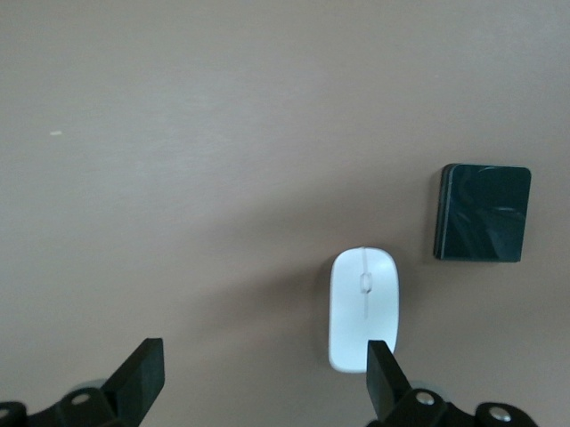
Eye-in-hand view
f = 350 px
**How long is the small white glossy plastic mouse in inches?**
4.3

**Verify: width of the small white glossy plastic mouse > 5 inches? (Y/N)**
N

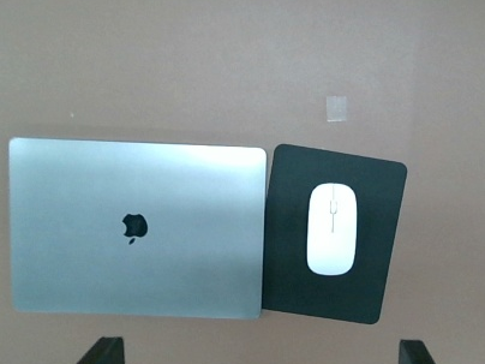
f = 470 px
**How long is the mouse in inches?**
4.4

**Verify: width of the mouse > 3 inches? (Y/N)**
N

